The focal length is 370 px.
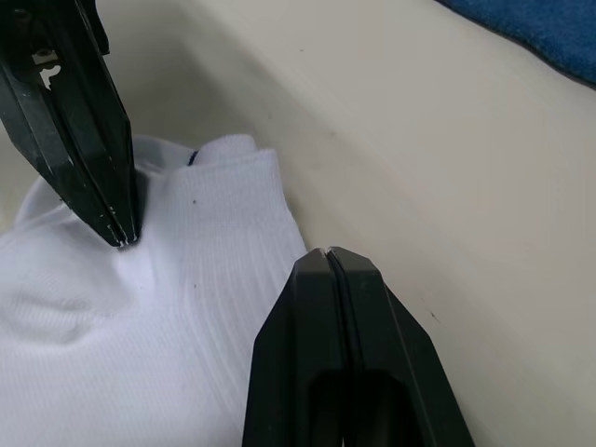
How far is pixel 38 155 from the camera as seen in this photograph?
0.334 ft

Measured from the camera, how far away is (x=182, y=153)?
131 mm

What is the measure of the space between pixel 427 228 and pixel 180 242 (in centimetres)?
8.2

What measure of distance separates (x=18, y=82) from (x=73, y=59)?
0.053 feet

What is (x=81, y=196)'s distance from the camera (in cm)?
10.4

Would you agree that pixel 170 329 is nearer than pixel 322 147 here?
Yes

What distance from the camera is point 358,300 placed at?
68 millimetres

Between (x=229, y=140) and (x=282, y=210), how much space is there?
0.04 metres

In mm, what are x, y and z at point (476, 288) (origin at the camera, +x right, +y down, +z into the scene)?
(57, 21, 114)

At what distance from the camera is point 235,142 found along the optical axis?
0.434 ft

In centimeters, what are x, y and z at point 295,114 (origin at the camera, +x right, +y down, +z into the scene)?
(0.0, -4.6, 15.6)

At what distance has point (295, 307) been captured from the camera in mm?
66

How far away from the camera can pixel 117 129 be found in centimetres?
10.8

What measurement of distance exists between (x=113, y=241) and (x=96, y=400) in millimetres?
43

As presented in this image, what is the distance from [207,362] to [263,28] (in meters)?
0.17

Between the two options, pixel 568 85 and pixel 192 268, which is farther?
pixel 568 85

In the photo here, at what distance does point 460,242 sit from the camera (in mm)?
122

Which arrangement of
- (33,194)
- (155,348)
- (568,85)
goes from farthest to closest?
(568,85) → (33,194) → (155,348)

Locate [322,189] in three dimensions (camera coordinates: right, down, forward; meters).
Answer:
(0.010, -0.012, 0.135)

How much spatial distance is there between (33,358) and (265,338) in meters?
0.07

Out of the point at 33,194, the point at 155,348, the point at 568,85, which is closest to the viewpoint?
the point at 155,348

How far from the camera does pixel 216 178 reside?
11.7 centimetres

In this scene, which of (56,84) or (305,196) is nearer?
(56,84)
